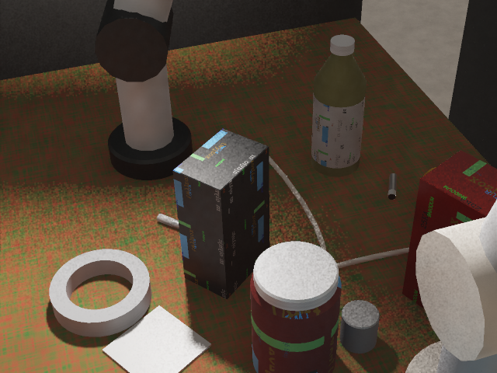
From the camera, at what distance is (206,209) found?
804 millimetres

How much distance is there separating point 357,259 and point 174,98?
44.2 centimetres

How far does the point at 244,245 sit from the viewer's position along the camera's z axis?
0.86 meters

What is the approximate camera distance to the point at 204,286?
2.916 feet

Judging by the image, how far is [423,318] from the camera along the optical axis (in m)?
0.85

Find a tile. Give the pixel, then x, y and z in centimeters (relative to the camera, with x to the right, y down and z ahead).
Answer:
(157, 345), at (-9.9, 17.2, 82.6)

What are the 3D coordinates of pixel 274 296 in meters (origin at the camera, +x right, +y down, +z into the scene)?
(0.024, 0.100, 0.696)

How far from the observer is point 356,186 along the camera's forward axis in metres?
1.03

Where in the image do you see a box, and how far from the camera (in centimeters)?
(223,210), 79.3 centimeters

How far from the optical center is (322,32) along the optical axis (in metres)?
1.35

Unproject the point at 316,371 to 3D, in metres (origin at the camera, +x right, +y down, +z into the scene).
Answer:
(0.067, 0.184, 0.758)

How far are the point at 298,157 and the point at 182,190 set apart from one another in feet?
1.01

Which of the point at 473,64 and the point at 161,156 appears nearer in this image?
the point at 161,156

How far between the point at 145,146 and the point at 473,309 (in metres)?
0.57

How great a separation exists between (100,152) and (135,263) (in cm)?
26.0

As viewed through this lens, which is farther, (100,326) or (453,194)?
(100,326)

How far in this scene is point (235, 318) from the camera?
85.5cm

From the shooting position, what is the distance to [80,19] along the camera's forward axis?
1235mm

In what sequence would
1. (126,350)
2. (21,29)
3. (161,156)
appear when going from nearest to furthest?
(126,350), (161,156), (21,29)
